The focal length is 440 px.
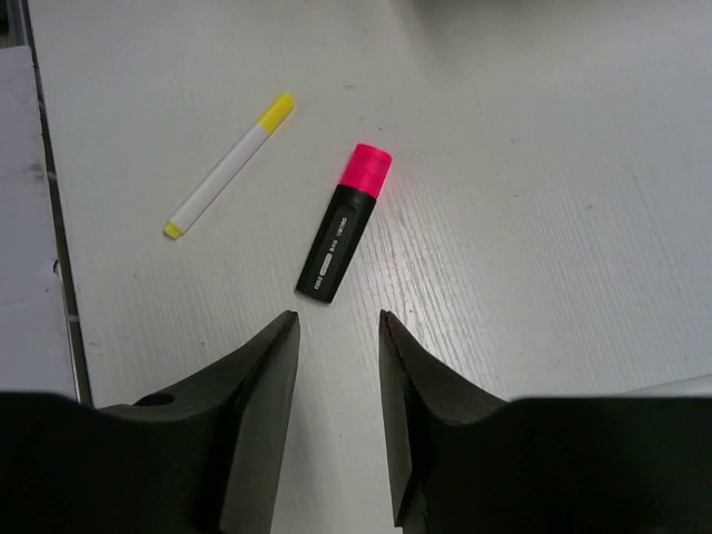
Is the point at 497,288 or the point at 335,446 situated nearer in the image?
the point at 335,446

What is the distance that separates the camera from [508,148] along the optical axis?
308 millimetres

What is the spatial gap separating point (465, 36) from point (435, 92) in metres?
0.056

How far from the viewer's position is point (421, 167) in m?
0.300

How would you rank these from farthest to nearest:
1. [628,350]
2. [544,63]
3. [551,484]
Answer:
[544,63] → [628,350] → [551,484]

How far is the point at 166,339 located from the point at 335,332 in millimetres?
103

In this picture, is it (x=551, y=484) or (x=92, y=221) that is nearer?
(x=551, y=484)

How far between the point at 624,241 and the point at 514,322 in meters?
0.101

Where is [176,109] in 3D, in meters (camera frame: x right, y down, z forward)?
(-0.123, -0.112, 0.295)

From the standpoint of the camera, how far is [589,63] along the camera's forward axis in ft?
1.078

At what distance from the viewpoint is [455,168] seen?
0.302 metres

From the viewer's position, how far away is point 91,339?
0.851ft

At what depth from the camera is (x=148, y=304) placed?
26.6 centimetres

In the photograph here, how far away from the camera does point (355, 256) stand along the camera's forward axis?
28.3cm

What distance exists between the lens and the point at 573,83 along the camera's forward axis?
0.324 metres

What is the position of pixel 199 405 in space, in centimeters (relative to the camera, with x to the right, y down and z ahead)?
(-2.6, 2.2, 7.2)

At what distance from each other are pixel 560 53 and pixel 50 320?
1.301ft

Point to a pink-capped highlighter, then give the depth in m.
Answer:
[345,226], 0.272 m
